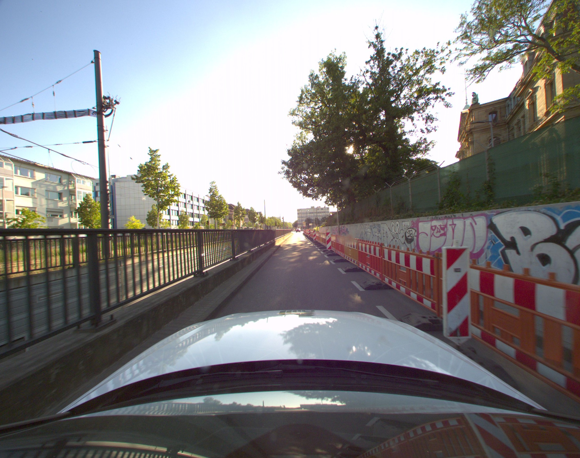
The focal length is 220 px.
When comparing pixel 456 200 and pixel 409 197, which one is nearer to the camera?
pixel 456 200

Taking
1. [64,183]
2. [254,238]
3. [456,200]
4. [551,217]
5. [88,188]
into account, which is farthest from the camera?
[88,188]

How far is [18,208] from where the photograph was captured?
32.5 metres

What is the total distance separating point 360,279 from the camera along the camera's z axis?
20.8 ft

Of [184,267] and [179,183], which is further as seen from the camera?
[179,183]

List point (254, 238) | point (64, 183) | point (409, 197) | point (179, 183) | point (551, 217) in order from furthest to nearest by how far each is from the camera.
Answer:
point (64, 183), point (179, 183), point (409, 197), point (254, 238), point (551, 217)

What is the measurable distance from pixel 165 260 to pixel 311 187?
2906cm

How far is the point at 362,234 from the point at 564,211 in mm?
12237

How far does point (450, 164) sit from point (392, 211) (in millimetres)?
5875

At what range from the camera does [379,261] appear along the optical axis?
5654 millimetres

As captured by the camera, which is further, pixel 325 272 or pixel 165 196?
pixel 165 196

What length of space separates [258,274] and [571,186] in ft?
27.3

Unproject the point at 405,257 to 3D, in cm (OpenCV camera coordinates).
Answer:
(222, 59, 433)

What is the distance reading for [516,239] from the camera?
4.68m

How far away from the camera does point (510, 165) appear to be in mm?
6401

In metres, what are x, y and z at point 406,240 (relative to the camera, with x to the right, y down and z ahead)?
(4.92, 0.54, 9.45)

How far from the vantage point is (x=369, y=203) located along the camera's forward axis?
1908 centimetres

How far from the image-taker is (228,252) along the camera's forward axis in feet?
21.9

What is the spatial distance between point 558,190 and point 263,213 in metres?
50.8

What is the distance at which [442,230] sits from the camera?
23.2 feet

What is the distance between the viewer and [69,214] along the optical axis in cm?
3961

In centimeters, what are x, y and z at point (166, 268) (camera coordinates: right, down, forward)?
(-210, 65, 357)

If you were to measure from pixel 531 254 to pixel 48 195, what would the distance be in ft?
186
